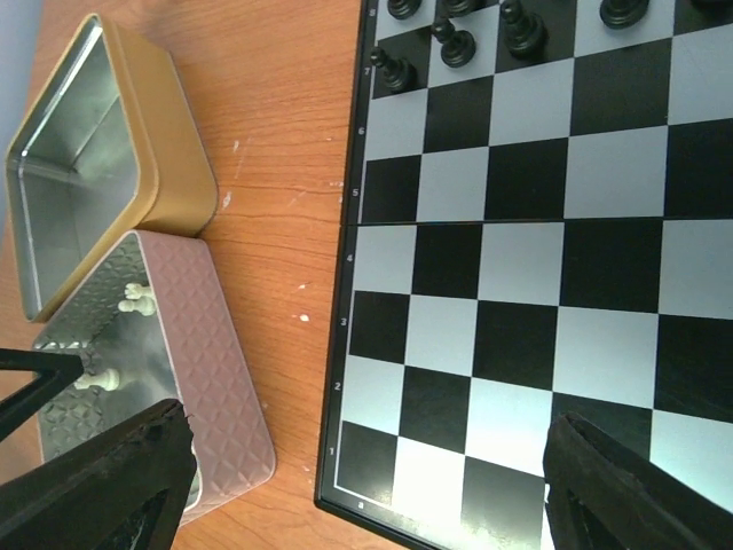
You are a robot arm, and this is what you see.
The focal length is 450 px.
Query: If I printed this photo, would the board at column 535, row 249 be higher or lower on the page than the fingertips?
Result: higher
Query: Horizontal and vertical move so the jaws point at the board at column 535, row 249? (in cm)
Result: 6.3 centimetres to the right and 0.1 centimetres up
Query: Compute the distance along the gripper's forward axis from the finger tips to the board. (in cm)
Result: 8.9 centimetres
